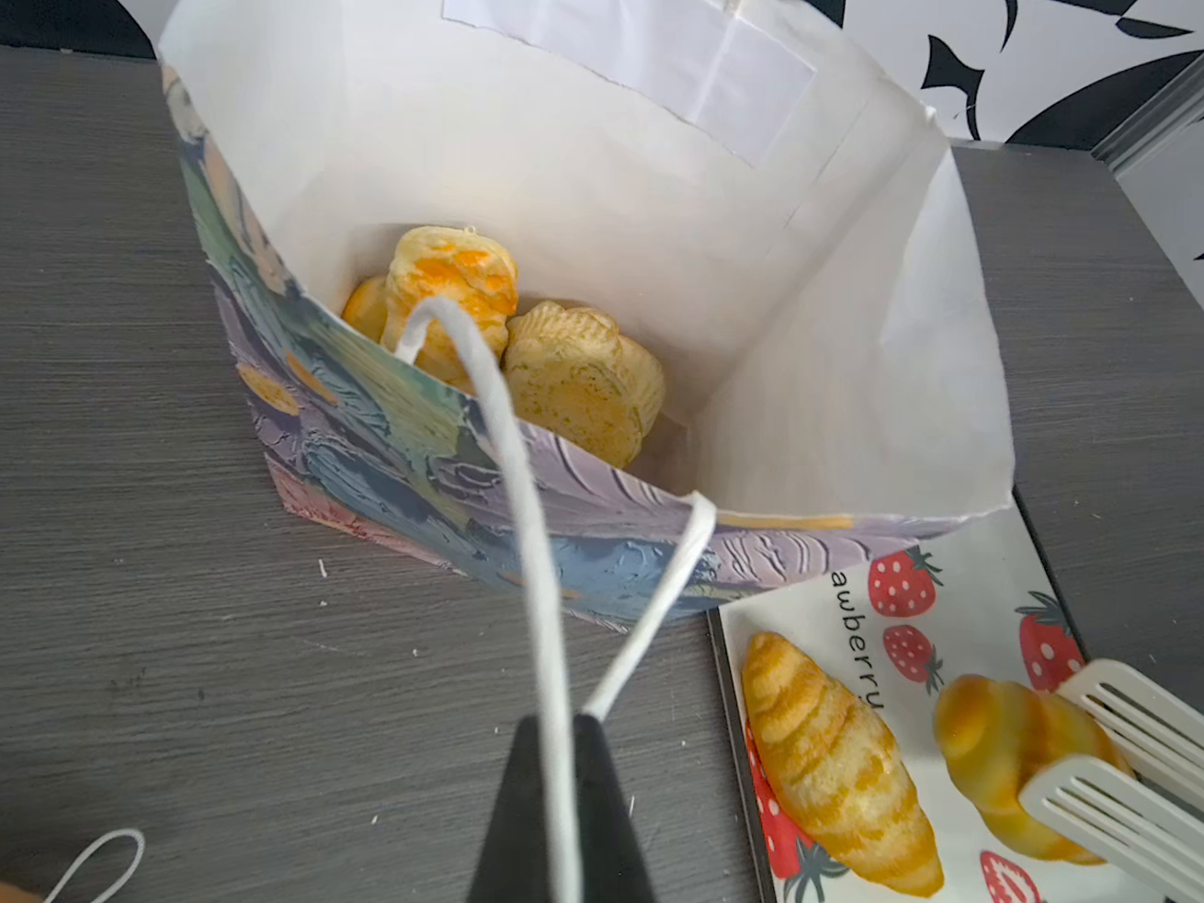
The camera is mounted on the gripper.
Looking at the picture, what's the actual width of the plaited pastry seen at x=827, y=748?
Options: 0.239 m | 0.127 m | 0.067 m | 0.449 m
0.067 m
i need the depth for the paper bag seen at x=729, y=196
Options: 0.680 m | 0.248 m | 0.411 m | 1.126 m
0.248 m
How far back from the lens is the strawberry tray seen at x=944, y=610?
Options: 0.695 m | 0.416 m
0.416 m
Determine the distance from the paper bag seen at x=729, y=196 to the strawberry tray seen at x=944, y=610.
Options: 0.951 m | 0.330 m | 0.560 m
0.330 m
